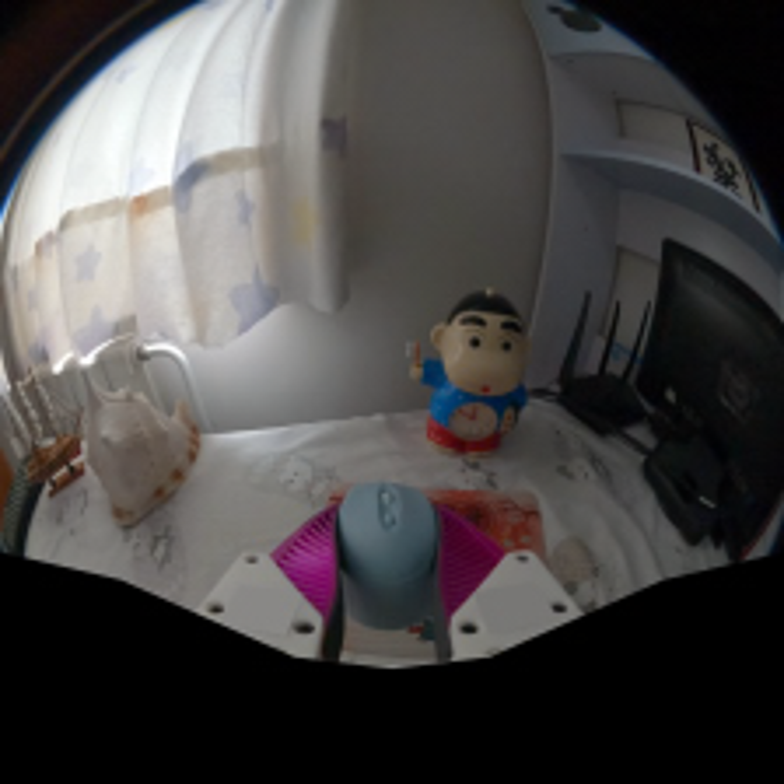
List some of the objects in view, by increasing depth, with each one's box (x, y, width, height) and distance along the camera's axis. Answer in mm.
1. cartoon boy figurine: [410, 290, 118, 168]; 326 mm
2. red mouse pad: [329, 486, 217, 78]; 327 mm
3. black wifi router: [556, 294, 95, 140]; 499 mm

